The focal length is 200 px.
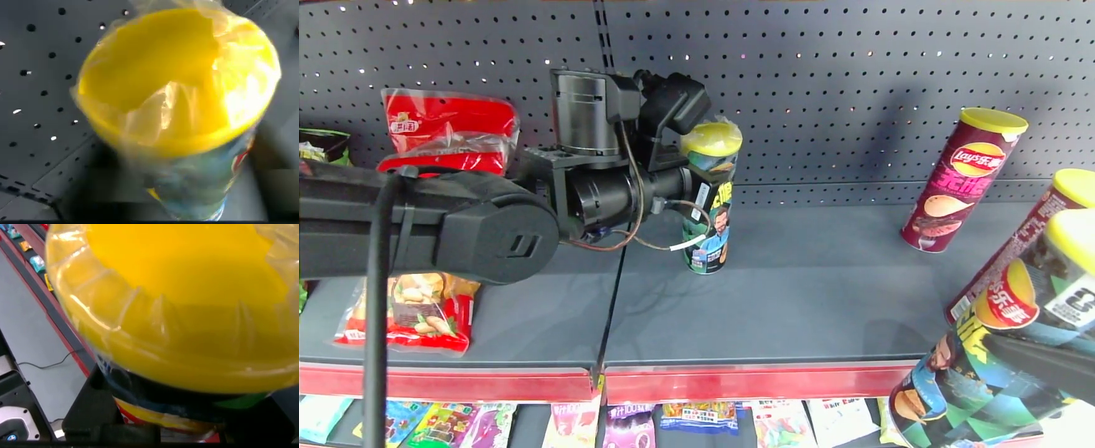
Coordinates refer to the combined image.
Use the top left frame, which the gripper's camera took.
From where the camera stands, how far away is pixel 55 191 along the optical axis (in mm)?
270

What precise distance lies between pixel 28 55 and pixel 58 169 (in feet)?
0.47

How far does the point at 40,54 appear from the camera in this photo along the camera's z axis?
0.18 m

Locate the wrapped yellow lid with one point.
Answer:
(180, 81)

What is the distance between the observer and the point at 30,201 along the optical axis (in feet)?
0.84

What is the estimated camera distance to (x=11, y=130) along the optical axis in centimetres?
19.9

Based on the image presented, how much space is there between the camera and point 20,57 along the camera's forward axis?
0.569 feet

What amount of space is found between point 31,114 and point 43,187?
0.10 m

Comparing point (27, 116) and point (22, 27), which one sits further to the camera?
point (27, 116)

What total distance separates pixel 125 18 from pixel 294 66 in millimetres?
286

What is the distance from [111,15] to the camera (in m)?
0.20

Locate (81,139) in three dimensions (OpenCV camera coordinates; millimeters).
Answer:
(-81, 34, 258)

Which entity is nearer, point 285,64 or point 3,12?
point 3,12

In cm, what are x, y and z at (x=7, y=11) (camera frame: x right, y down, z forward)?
(-9.9, -7.0, 15.4)

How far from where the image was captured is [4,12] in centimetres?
15.3

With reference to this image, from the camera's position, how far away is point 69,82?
0.21 meters

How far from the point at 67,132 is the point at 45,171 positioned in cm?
5.4

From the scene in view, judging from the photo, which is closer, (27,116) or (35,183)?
(27,116)
